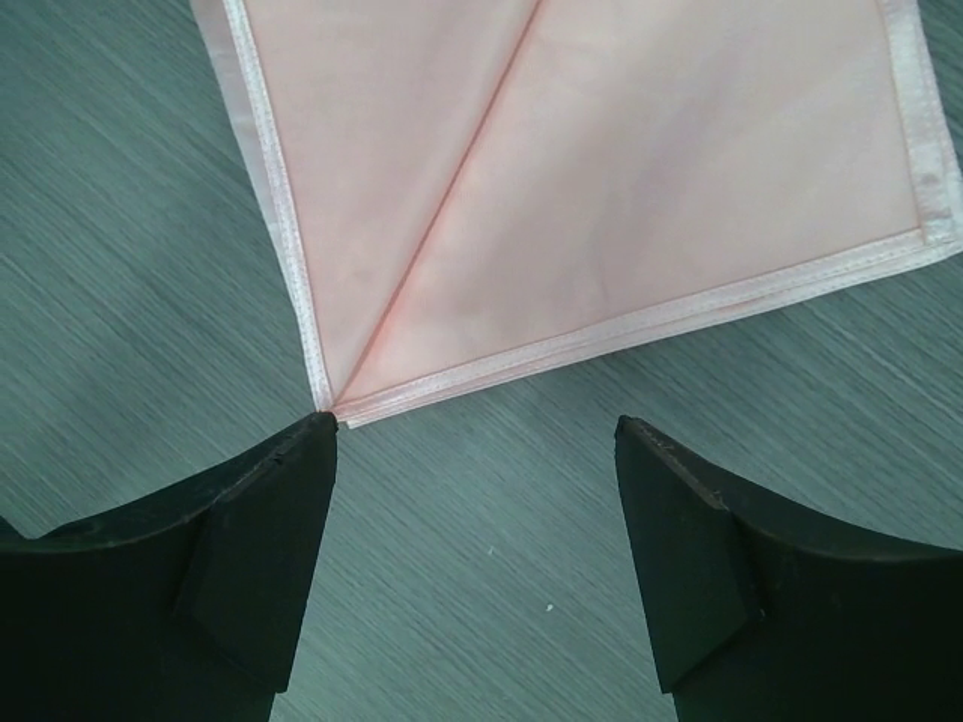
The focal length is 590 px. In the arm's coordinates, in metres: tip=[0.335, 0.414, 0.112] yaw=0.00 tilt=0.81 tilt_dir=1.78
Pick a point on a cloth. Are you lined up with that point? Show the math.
Cloth: at (509, 188)
Spot straight below the gripper: (526, 386)
Gap right in the image ≈ -0.006 m
Gap up in the image ≈ 0.077 m
Image right, in the arm's axes = (cos(yaw), sin(yaw)) = (cos(0.00), sin(0.00)) = (1.000, 0.000)
Image up, in the arm's axes = (-sin(yaw), cos(yaw)) = (0.000, 1.000)
Move = gap right × image right + gap up × image up = -0.006 × (1.000, 0.000) + 0.077 × (0.000, 1.000) = (-0.006, 0.077) m
Target = tip + move = (0.335, 0.414) + (-0.006, 0.077) = (0.329, 0.491) m
Length of the move = √((-0.006)² + 0.077²) = 0.077 m
Lined up (within 0.02 m)? 0.077 ≥ 0.02, so no
